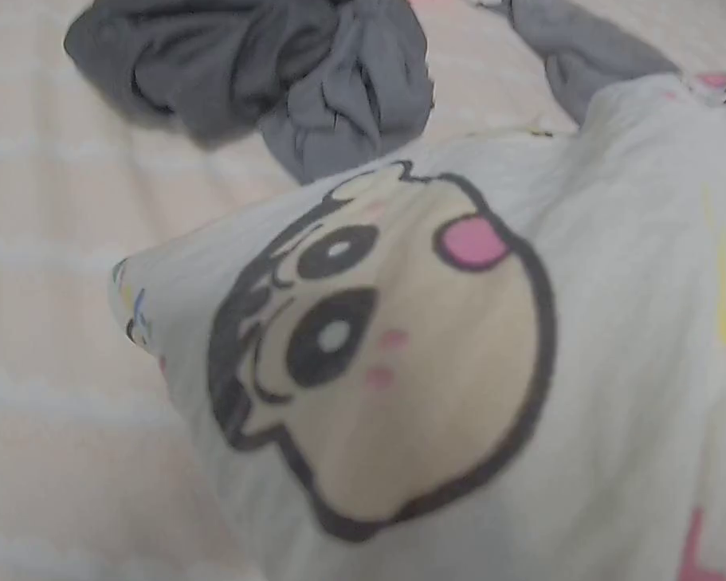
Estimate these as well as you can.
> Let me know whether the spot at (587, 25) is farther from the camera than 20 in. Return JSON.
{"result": false}
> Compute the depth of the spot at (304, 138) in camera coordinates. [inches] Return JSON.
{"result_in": 9.8}
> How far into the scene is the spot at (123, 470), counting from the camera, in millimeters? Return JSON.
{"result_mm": 183}
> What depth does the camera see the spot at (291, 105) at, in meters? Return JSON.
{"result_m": 0.249}
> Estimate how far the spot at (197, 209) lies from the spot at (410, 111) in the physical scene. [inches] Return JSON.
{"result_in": 5.7}
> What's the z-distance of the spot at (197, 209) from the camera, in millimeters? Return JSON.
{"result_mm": 242}
